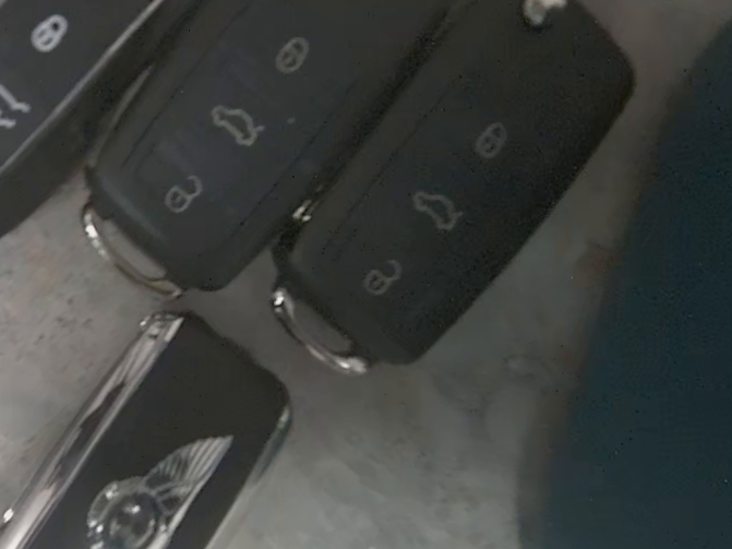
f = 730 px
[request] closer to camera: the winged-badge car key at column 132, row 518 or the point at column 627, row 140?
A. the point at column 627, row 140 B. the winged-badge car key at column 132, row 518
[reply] B
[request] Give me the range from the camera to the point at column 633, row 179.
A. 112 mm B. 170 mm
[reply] B
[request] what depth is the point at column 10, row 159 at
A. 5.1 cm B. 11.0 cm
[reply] B
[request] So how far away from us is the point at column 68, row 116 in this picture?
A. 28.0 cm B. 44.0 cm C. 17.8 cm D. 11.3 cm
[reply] D
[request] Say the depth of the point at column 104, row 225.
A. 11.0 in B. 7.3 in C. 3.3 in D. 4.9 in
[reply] D
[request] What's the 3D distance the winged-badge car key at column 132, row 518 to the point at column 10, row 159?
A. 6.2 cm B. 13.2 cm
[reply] A
